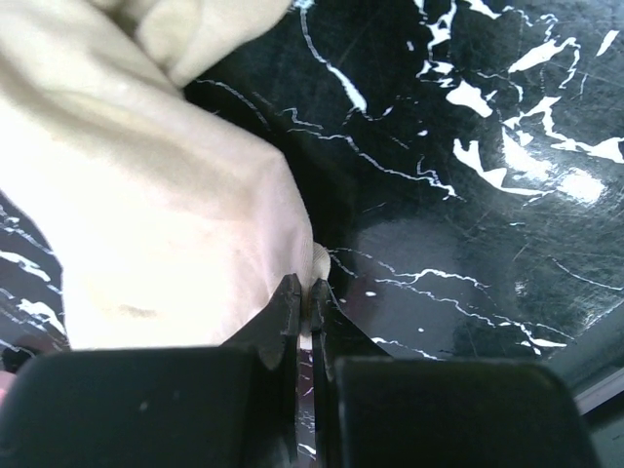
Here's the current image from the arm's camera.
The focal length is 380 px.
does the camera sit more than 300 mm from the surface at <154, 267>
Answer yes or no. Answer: no
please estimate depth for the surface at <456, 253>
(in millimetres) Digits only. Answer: 151
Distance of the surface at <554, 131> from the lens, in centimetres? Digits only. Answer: 11.6
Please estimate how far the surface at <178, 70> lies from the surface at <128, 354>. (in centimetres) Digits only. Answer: 12.5
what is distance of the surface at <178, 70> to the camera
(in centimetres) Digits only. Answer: 13.3
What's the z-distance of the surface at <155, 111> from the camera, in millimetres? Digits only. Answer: 132
